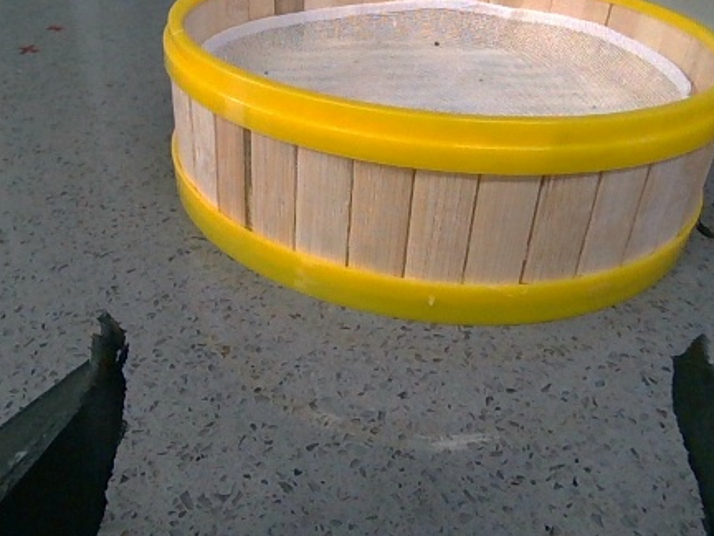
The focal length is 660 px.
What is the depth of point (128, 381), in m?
0.177
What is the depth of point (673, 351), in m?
0.198
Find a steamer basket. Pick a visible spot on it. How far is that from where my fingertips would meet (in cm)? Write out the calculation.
Where the fingertips would meet: pixel (390, 375), depth ≈ 10.2 cm
Steamer basket: pixel (417, 214), depth ≈ 18.5 cm
Forward = object depth − fingertip depth = 18.5 − 10.2 = 8.3 cm
Right of the fingertips ≈ 1.5 cm
Down from the fingertips ≈ -2.8 cm
Straight-line distance = √(forward² + right² + down²) = √(8.3² + 1.5² + (-2.8)²) = 8.9 cm
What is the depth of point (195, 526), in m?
0.142
